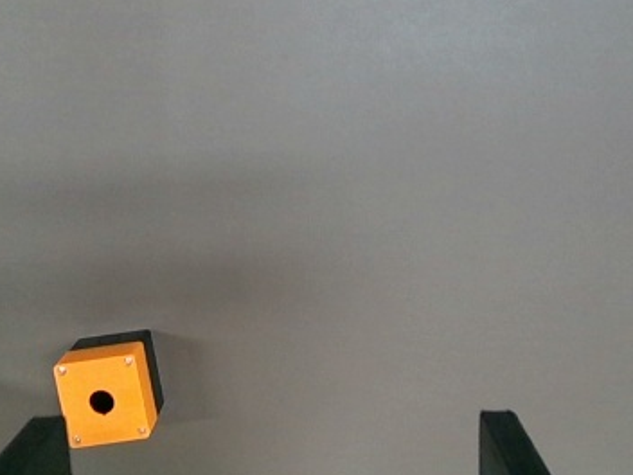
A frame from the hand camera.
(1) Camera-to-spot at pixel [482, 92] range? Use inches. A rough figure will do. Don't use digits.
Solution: twenty-four inches
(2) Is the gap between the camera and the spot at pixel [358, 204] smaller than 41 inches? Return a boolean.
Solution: true
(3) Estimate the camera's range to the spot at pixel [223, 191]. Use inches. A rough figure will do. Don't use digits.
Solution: twenty-five inches
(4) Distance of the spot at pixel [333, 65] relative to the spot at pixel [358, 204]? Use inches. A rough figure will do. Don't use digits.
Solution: five inches
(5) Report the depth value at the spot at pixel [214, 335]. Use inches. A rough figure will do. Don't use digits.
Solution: twenty-seven inches
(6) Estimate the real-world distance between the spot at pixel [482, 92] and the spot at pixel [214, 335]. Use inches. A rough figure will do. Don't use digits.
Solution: thirteen inches
